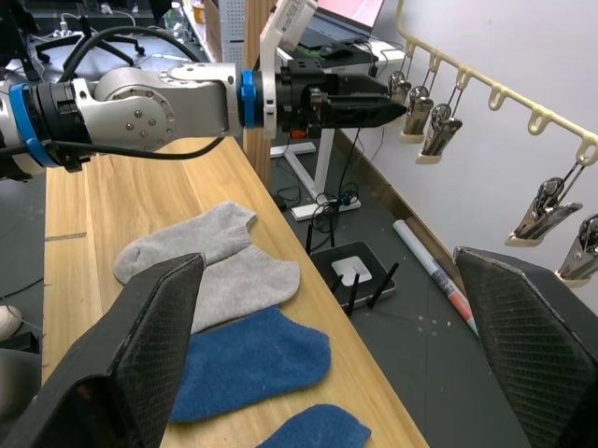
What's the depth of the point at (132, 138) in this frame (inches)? 11.1 inches
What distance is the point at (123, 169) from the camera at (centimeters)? 56.9 centimeters
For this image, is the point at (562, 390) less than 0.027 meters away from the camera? no
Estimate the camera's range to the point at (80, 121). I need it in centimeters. 26.5 centimeters
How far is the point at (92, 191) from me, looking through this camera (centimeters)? 52.2 centimeters
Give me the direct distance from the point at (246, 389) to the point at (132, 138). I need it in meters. 0.238 meters
